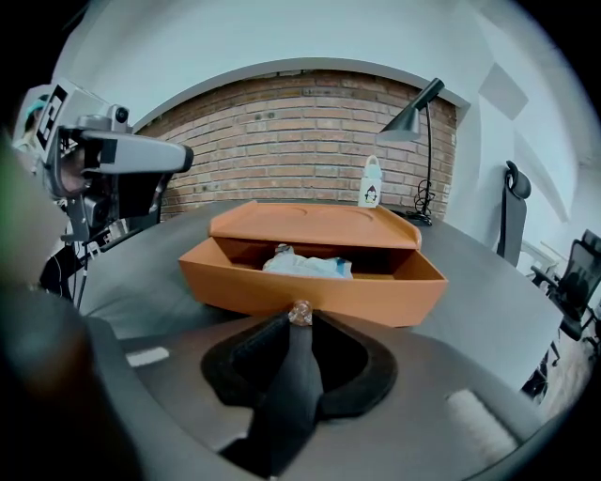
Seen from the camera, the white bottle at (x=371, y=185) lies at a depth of 50.5 centimeters.
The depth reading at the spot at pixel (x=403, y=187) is 65.2 centimeters.
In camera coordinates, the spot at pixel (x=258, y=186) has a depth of 74.5 centimeters.
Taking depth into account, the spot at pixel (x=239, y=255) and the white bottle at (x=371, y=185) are 53.6 centimeters apart.
